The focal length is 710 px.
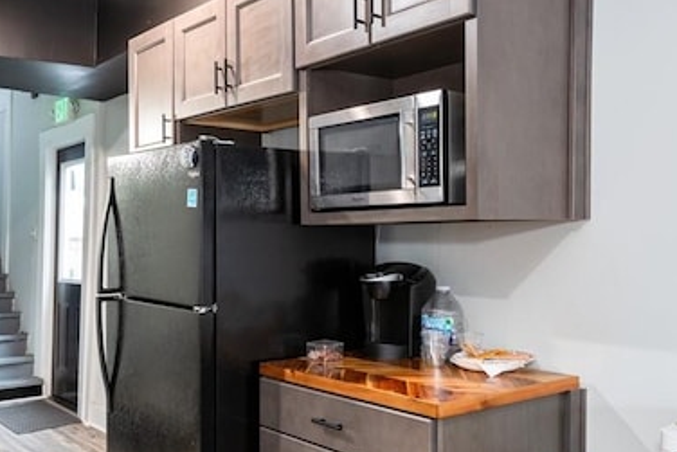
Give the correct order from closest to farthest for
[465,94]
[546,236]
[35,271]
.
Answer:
[465,94]
[546,236]
[35,271]

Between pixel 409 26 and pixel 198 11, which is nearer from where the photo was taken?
pixel 409 26

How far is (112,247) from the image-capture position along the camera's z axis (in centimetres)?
276

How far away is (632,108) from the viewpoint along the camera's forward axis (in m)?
2.09

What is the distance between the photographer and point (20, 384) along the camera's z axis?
18.1ft

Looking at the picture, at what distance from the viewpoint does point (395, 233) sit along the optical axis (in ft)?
8.86

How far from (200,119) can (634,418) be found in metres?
1.93

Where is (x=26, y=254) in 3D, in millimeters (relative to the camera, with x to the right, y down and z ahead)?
(-2729, 250, 6012)

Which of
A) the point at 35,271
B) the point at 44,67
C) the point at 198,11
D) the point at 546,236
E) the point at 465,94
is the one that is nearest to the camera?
the point at 465,94

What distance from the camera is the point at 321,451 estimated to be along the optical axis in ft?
6.90

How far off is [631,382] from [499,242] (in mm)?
581

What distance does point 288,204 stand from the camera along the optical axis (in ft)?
8.00

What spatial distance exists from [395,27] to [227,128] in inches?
51.6

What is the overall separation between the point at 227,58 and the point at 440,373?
1.37 m

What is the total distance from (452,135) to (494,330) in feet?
2.52

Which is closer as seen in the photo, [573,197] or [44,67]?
[573,197]

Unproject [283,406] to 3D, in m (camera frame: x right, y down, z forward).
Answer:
(-0.18, 0.57, 2.23)

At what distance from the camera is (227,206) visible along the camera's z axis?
2.29 metres

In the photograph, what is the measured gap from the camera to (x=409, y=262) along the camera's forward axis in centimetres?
265

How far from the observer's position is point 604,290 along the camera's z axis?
84.1 inches

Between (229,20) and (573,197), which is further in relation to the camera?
(229,20)

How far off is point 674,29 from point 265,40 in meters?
1.25

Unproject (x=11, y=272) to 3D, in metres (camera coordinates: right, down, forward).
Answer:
(-3.00, 0.43, 6.30)
